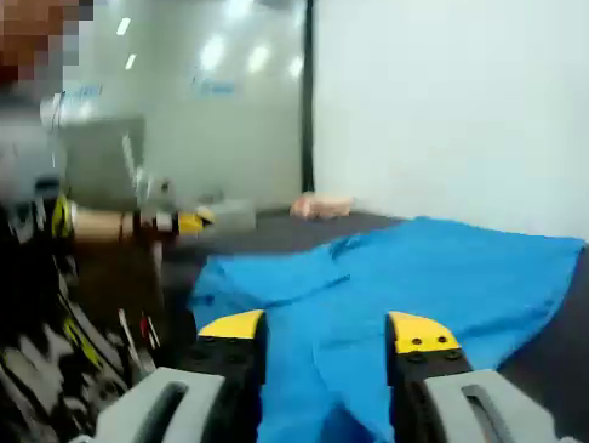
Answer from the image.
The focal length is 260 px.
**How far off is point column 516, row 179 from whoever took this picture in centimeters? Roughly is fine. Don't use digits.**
forty-three centimetres

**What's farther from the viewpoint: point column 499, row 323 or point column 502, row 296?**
point column 502, row 296

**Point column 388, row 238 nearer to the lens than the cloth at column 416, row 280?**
no

